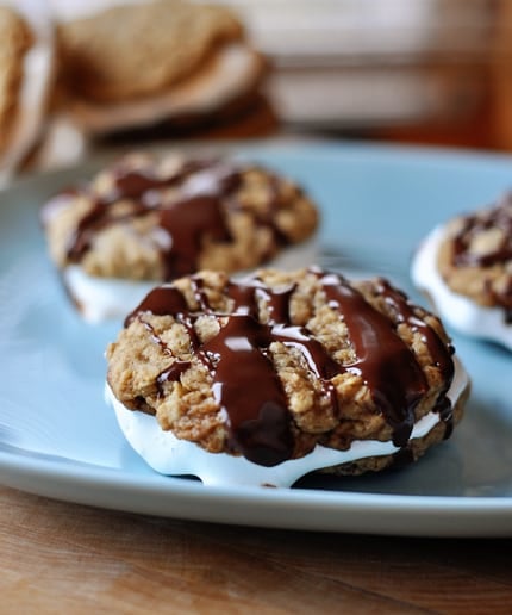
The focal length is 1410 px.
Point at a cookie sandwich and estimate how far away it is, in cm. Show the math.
Pixel: (281, 376)
Opposite edges: (110, 376), (467, 376)
Apparent size = 467 − 110 = 357 px
True size ≈ 7.3 cm
Distance from the camera = focal length × true size / apparent size = 1410 × 7.3 / 357 = 28.8 cm
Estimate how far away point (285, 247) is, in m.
0.385
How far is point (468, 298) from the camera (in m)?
0.352
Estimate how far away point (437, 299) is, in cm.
36.4
